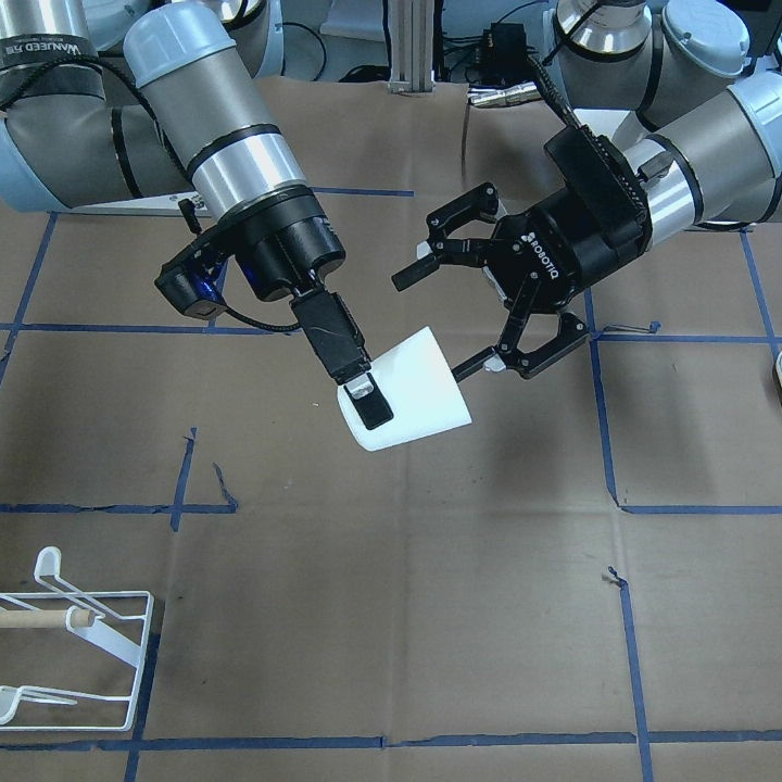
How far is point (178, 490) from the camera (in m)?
0.855
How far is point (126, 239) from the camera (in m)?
1.027
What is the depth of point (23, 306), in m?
0.962
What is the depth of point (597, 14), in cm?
87.1
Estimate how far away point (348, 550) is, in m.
0.826
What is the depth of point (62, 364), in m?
0.926
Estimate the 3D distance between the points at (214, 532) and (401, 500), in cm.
20.7
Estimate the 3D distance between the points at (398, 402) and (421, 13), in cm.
76.9
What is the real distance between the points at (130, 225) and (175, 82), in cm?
57.1
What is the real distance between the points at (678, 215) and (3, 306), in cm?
84.7
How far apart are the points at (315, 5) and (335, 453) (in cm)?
198.4
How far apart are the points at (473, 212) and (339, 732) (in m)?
0.509
